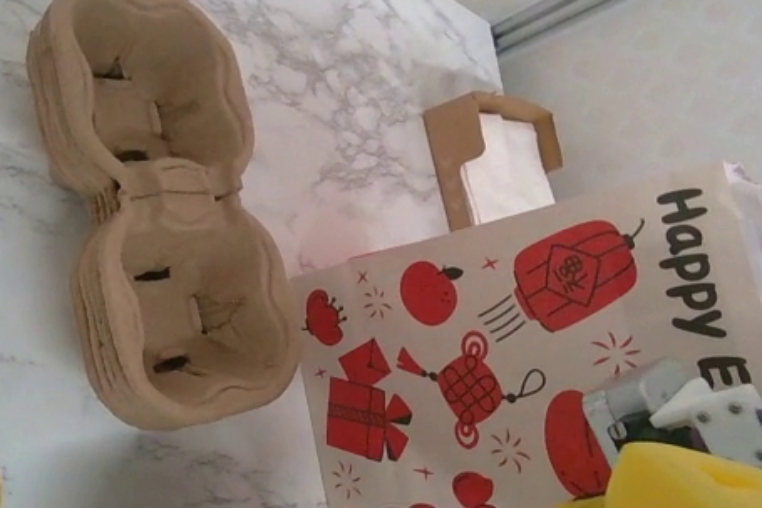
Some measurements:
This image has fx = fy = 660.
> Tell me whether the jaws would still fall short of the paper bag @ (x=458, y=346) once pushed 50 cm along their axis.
no
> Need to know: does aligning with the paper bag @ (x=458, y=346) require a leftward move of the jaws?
no
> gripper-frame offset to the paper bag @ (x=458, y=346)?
right 8.4 cm, down 14.6 cm, forward 23.0 cm
